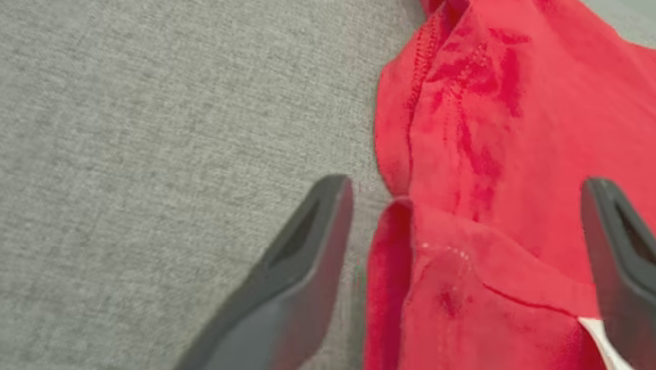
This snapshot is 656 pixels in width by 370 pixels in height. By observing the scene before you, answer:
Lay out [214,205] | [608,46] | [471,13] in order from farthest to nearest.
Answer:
[608,46], [471,13], [214,205]

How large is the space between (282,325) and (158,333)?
0.211 ft

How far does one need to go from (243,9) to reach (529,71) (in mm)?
106

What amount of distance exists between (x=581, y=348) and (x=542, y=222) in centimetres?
4.4

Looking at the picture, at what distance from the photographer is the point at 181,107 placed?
0.17 metres

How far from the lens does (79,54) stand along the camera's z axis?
0.17 meters

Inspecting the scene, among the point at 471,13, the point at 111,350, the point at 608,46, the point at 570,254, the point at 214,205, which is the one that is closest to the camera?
the point at 111,350

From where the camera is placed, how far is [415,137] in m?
0.17

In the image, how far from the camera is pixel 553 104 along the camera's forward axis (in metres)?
0.21

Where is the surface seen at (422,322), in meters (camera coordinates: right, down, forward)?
(0.023, 0.033, 0.132)

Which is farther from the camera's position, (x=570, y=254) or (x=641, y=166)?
(x=641, y=166)

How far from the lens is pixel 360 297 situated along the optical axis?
0.484 feet

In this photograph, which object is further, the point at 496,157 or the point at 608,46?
the point at 608,46

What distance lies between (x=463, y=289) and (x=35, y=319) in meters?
0.10

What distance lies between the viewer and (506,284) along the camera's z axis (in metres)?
0.15

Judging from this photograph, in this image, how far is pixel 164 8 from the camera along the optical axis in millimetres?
185

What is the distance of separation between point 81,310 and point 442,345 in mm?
80

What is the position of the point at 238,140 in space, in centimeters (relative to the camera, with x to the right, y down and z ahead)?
(-2.4, -1.3, 16.4)

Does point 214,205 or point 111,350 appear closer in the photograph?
point 111,350

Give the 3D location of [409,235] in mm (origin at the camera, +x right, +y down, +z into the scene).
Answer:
(23, 13, 152)

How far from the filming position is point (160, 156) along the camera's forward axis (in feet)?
0.51

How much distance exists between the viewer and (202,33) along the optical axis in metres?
0.18

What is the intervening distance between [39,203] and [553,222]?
0.14 metres
